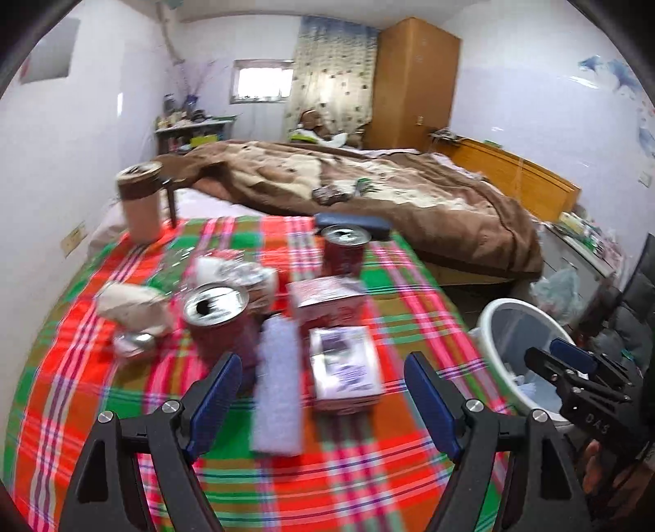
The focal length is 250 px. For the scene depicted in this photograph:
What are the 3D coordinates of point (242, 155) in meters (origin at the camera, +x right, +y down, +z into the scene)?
(-0.426, -0.688, 1.135)

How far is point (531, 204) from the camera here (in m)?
1.05

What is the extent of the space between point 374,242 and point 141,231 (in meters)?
0.42

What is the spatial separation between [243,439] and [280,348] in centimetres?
8.0

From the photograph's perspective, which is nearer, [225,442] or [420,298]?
[225,442]

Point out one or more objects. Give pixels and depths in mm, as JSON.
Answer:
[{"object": "plaid cloth", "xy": [368, 474], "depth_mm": 149}]

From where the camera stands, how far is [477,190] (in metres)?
1.05

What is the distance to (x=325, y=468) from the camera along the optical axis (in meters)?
0.15

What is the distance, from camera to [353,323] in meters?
0.26

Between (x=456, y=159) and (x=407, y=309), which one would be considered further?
(x=456, y=159)

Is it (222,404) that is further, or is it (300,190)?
(300,190)

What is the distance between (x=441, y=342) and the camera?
0.27 m

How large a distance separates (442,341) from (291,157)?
128.2cm

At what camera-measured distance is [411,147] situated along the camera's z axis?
1.87m

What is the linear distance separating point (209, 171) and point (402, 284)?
0.78 meters

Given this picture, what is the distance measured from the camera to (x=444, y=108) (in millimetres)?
1666

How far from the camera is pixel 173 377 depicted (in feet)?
0.63

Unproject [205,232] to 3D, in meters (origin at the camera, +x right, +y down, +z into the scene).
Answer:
(-0.210, -0.097, 0.403)
